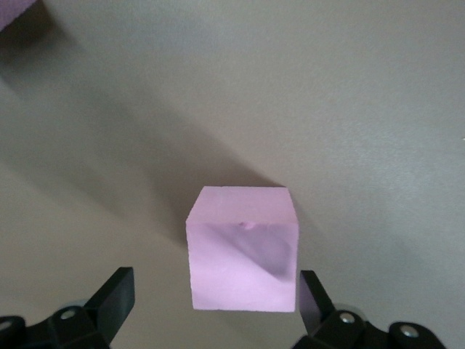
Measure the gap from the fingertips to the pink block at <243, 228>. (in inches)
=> Roughly 1.7 in.
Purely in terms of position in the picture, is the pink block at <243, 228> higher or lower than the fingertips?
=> Higher.
